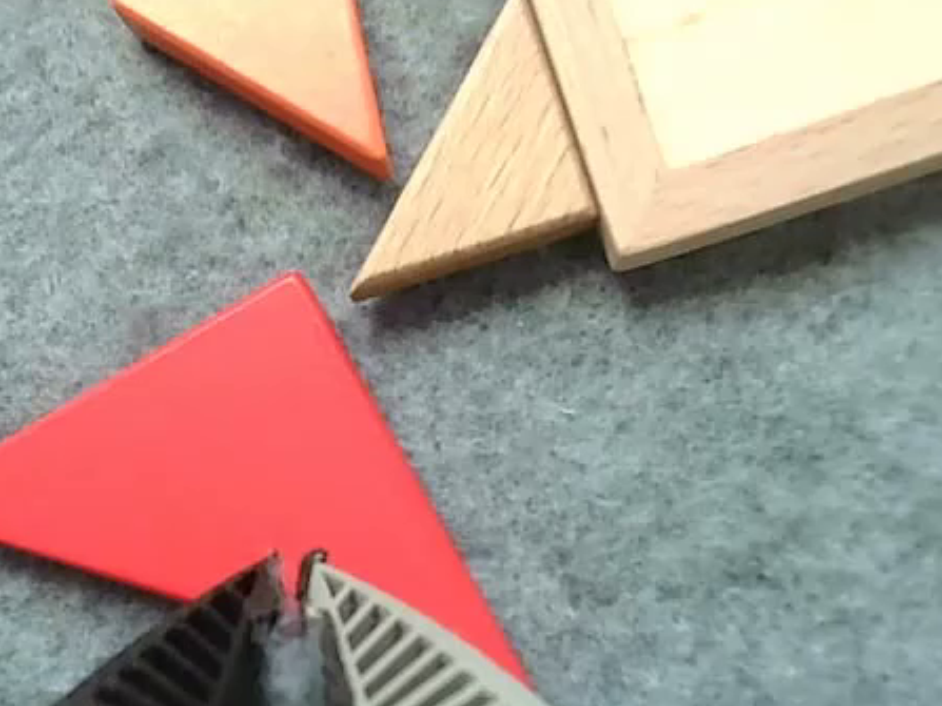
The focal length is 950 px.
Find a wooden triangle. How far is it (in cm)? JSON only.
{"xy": [258, 15], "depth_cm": 13.3}
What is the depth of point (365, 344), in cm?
13.7
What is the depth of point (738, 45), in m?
0.13
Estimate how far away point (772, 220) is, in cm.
12.2
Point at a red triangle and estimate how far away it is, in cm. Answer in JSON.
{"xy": [243, 445], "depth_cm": 13.1}
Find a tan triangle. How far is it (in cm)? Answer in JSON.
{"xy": [496, 188], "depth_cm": 12.7}
